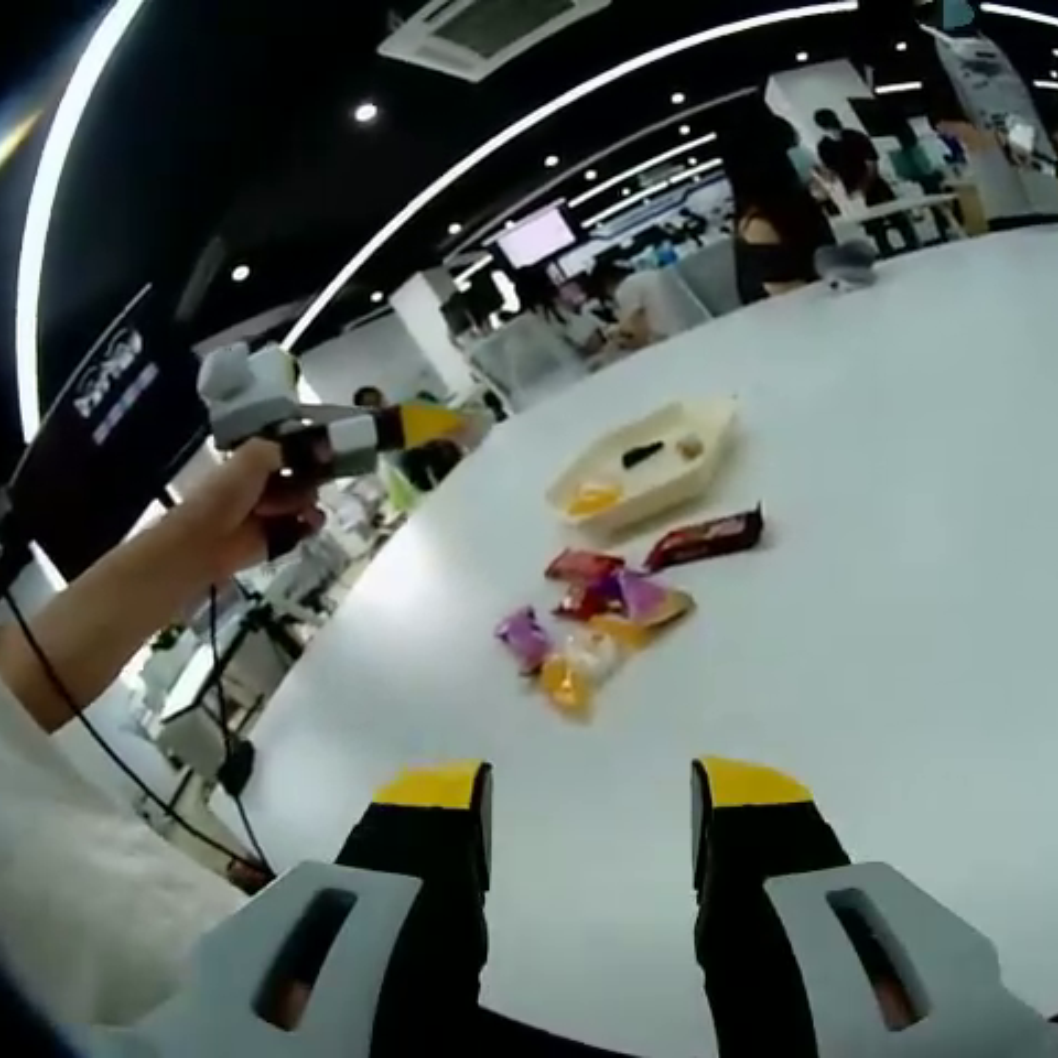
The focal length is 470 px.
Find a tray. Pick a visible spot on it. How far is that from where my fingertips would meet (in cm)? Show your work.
Where the fingertips would meet: pixel (631, 737), depth ≈ 12.8 cm
Tray: pixel (651, 497), depth ≈ 38.2 cm
Ahead = object depth - fingertip depth = 38.2 - 12.8 = 25.4 cm
Right of the fingertips ≈ 3.7 cm
Down from the fingertips ≈ -9.6 cm
Straight-line distance = √(ahead² + right² + down²) = √(25.4² + 3.7² + (-9.6)²) = 27.4 cm
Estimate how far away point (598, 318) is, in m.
1.965
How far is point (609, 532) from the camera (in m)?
0.429
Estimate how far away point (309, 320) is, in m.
3.896
